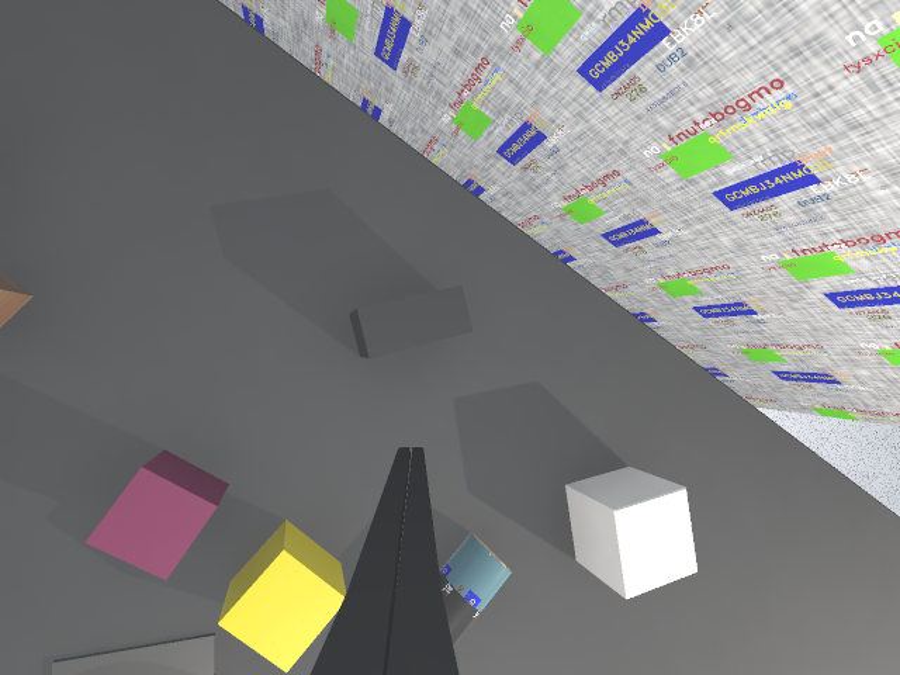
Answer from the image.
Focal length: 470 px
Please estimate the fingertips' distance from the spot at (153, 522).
161 mm
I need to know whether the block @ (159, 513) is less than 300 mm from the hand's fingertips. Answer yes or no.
yes
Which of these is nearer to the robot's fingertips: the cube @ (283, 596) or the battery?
the cube
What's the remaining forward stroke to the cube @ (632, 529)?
97 mm
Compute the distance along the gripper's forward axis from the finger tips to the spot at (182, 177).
166 mm
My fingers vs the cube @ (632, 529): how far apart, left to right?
119 mm right
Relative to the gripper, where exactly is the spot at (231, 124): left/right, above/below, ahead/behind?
112 mm left / 79 mm up / 187 mm forward
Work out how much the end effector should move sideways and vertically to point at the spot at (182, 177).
136 mm left / 53 mm up
